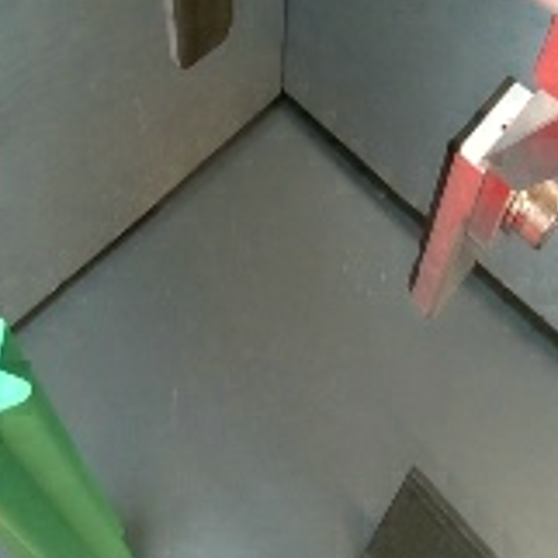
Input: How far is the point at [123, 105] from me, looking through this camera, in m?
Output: Roughly 0.34m.
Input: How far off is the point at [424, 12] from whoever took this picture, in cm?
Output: Around 34cm.
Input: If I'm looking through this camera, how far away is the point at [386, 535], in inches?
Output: It's 10in away.
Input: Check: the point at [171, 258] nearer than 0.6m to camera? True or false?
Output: True.
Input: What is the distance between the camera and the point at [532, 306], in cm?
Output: 33cm or so.
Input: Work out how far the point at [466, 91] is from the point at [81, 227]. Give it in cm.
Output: I get 25cm.
